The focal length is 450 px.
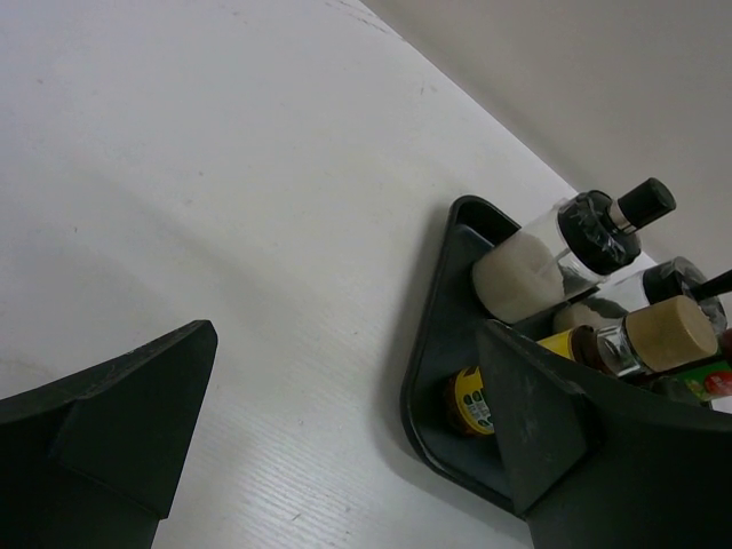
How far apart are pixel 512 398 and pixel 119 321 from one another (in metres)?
0.187

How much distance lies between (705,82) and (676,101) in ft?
0.089

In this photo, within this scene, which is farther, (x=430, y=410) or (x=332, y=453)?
(x=430, y=410)

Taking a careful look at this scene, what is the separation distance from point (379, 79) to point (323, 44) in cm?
6.2

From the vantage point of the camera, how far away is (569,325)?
0.381 meters

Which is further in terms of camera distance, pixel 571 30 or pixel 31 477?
pixel 571 30

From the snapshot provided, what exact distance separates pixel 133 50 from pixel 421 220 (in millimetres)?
241

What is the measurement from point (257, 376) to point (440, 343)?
138mm

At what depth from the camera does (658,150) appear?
52.3 centimetres

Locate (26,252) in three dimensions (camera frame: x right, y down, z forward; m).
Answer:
(-0.157, -0.014, 0.209)

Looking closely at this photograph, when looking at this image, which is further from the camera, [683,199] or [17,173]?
[683,199]

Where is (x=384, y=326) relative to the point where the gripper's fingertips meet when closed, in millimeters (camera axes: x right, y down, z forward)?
(23, 14, 151)

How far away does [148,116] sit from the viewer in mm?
279

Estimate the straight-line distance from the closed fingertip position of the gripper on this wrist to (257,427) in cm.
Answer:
10.8

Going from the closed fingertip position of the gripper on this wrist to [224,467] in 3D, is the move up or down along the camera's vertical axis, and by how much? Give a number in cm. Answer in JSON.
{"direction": "down", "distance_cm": 7.2}

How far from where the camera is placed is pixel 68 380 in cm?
9.3

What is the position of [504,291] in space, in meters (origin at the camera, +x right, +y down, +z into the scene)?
(0.112, 0.008, 0.339)

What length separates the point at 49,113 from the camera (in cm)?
24.6

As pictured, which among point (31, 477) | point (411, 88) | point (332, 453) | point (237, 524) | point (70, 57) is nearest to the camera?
point (31, 477)

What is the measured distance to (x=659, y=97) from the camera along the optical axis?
19.05 inches

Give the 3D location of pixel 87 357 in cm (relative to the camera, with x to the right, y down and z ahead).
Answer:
(-12.4, 3.5, 20.2)

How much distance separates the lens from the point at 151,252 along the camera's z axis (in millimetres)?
240

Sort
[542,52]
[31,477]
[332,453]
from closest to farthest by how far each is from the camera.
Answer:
[31,477], [332,453], [542,52]

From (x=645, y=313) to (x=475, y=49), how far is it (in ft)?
1.397

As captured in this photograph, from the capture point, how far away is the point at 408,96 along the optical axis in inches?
17.83

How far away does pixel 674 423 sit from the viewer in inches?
2.42

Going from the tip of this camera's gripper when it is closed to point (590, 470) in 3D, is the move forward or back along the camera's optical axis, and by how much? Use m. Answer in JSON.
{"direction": "back", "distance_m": 0.073}
